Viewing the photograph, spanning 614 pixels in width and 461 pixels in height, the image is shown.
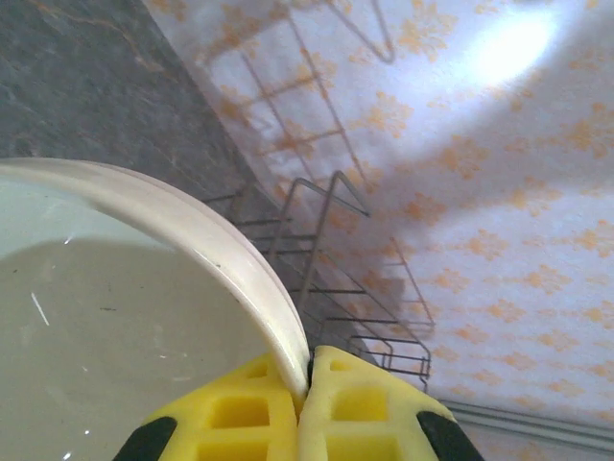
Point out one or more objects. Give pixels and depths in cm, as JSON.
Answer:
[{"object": "plain white bowl", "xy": [115, 317], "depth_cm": 12.3}]

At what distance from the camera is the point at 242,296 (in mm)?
71

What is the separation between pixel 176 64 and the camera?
46.3cm

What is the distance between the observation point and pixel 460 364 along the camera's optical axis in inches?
28.56

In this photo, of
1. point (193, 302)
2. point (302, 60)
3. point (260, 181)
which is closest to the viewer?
point (193, 302)

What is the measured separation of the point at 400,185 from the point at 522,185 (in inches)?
5.40

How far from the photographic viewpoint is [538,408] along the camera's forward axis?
727mm

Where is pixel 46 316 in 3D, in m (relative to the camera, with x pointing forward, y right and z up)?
(0.118, -0.081, -0.027)

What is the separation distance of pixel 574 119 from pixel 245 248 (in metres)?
0.395

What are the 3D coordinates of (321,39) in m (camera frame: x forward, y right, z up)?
(0.391, 0.020, 0.199)

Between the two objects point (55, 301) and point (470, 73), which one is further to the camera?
point (470, 73)

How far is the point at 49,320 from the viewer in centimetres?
11.9

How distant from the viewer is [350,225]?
57.1 cm

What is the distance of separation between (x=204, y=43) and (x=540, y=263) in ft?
1.642

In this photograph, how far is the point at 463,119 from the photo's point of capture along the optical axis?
393 mm

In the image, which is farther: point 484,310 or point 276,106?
point 484,310

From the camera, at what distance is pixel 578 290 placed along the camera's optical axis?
49.2 centimetres

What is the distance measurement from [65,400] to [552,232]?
50.0 centimetres
